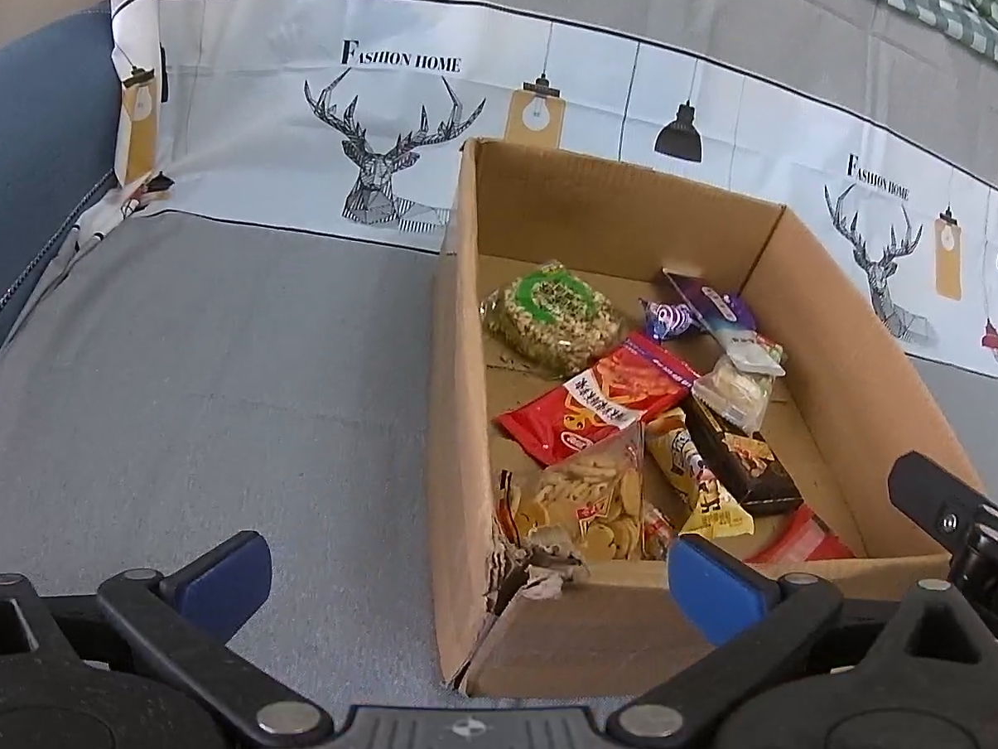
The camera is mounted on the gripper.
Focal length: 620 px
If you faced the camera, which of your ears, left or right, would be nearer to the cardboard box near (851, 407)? left
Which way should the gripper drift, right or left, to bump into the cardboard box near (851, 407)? right
